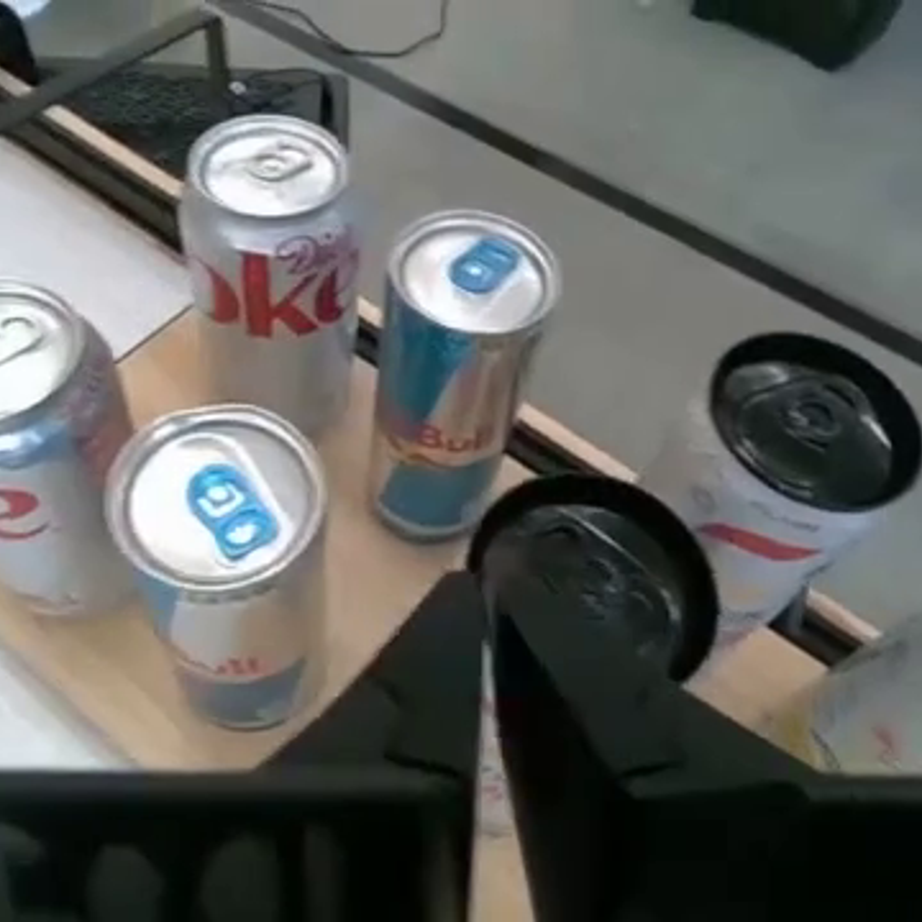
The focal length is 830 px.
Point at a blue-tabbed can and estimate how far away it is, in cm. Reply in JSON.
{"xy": [469, 298], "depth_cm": 24.8}
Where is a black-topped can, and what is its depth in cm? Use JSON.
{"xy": [790, 459], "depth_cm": 20.0}
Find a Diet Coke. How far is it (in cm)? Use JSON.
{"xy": [272, 239], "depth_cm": 28.0}
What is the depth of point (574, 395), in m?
1.473
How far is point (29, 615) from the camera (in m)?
0.319
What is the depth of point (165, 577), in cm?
19.3
